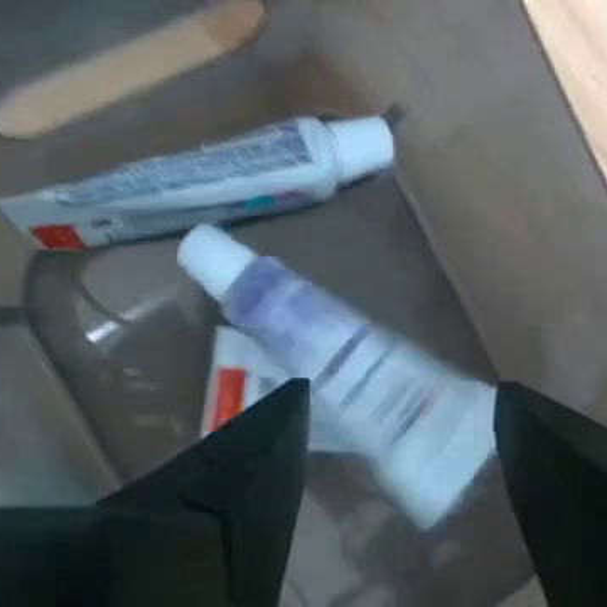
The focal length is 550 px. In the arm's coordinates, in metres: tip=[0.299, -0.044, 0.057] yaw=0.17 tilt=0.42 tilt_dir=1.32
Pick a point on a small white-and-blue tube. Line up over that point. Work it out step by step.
Small white-and-blue tube: pixel (331, 365)
Going straight down, the gripper lands at: (368, 377)
Error right in the picture ≈ -0.011 m
Error up in the picture ≈ 0.004 m
Picture right, in the arm's axes = (cos(yaw), sin(yaw)) = (cos(0.17), sin(0.17)) = (0.986, 0.169)
Picture up, in the arm's axes = (-sin(yaw), cos(yaw)) = (-0.169, 0.986)
Move = error right * picture right + error up * picture up = -0.011 * (0.986, 0.169) + 0.004 * (-0.169, 0.986) = (-0.012, 0.002) m
Goal = tip + move = (0.299, -0.044) + (-0.012, 0.002) = (0.287, -0.042) m
Length of the move = sqrt((-0.012)^2 + 0.002^2) = 0.012 m
Lined up before moving (within 0.02 m)? 0.012 < 0.02, so yes
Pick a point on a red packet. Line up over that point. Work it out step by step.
Red packet: pixel (223, 397)
Going straight down, the gripper lands at: (368, 377)
Error right in the picture ≈ -0.041 m
Error up in the picture ≈ -0.006 m
Picture right, in the arm's axes = (cos(yaw), sin(yaw)) = (cos(0.17), sin(0.17)) = (0.986, 0.169)
Picture up, in the arm's axes = (-sin(yaw), cos(yaw)) = (-0.169, 0.986)
Move = error right * picture right + error up * picture up = -0.041 * (0.986, 0.169) + (-0.006) * (-0.169, 0.986) = (-0.039, -0.013) m
Goal = tip + move = (0.299, -0.044) + (-0.039, -0.013) = (0.260, -0.057) m
Length of the move = sqrt((-0.039)^2 + (-0.013)^2) = 0.041 m
Lined up before moving (within 0.02 m)? 0.041 >= 0.02, so no
